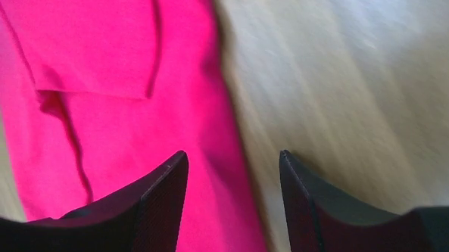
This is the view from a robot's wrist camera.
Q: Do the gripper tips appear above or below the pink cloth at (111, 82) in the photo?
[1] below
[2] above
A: 1
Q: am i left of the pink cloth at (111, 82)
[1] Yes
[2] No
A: 2
